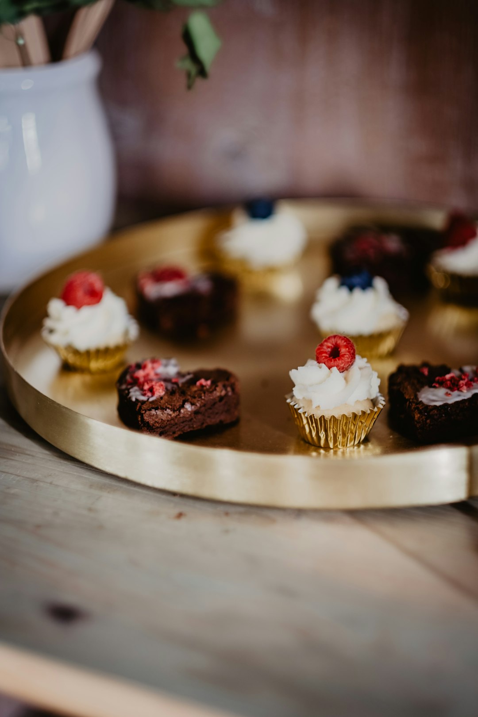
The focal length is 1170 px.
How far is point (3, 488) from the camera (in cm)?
51.3
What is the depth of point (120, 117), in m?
0.800
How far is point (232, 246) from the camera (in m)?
0.692
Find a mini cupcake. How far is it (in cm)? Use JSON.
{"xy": [334, 395], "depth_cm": 51.6}
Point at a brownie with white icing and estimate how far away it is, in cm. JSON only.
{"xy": [176, 397], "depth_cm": 53.1}
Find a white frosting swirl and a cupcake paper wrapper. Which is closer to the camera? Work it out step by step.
White frosting swirl: at (90, 323), depth ≈ 58.3 cm
Cupcake paper wrapper: at (334, 425), depth ≈ 51.3 cm
Comparison: 51.3 < 58.3
Answer: cupcake paper wrapper
